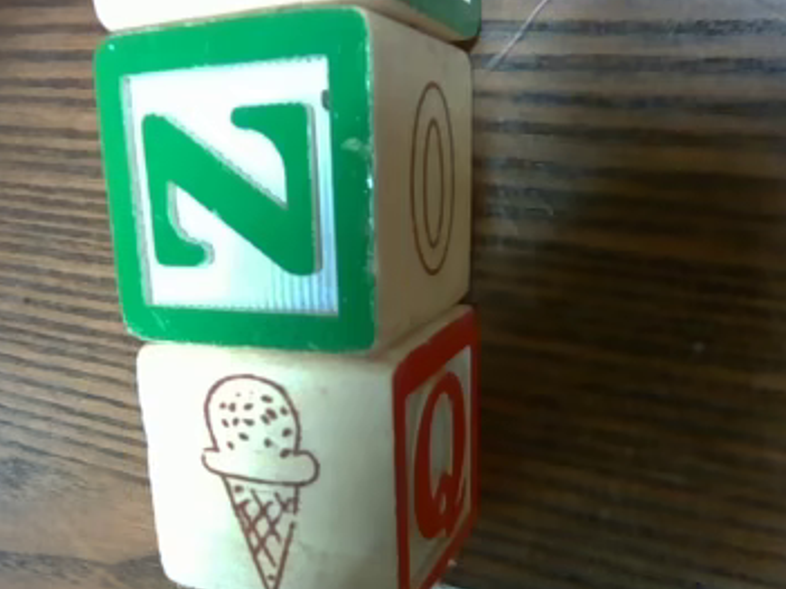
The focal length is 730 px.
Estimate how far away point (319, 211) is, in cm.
6.4
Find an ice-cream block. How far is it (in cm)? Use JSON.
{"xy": [312, 446], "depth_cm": 7.1}
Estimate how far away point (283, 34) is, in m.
0.061
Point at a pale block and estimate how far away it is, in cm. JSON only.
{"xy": [287, 117], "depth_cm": 6.2}
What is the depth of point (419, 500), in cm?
7.5
